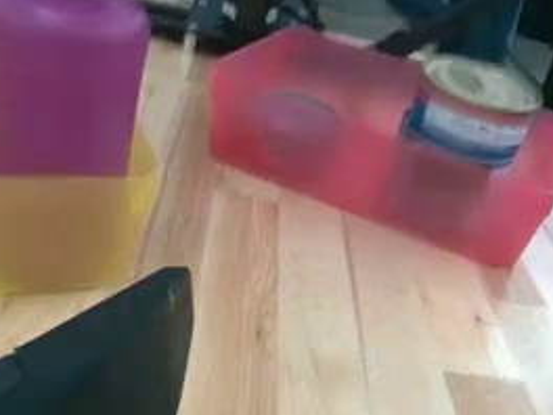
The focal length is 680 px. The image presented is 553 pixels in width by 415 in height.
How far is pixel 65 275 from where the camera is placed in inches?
13.42

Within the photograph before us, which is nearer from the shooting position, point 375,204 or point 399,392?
point 399,392

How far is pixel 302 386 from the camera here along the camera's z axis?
32.5 centimetres

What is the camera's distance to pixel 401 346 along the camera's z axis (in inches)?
14.35

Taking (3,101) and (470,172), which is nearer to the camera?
(3,101)

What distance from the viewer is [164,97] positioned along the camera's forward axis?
587 millimetres

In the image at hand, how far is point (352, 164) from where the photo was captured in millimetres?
461

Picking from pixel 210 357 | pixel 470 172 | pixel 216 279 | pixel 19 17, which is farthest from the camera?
pixel 470 172

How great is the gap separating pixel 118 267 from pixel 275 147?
0.552 feet

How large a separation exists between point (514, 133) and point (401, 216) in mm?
95

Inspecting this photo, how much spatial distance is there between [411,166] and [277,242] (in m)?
0.10

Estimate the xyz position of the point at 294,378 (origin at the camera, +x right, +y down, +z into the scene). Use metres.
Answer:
(0.009, 0.081, 0.328)

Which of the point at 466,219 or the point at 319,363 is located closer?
the point at 319,363

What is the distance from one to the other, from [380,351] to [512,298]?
121 mm

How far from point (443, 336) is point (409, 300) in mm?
32

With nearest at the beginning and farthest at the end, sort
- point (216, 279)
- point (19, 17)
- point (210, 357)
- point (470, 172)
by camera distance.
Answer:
point (19, 17) → point (210, 357) → point (216, 279) → point (470, 172)

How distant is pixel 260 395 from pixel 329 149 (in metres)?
0.20

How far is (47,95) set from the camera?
0.29 m

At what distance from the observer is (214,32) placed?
2.314 feet

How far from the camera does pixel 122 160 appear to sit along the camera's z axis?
0.33 m

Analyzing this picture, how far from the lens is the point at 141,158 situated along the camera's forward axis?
0.36 m

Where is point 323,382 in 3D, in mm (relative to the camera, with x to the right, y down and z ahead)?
(24, 84, 331)

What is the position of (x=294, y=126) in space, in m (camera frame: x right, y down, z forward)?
(0.013, -0.056, 0.467)
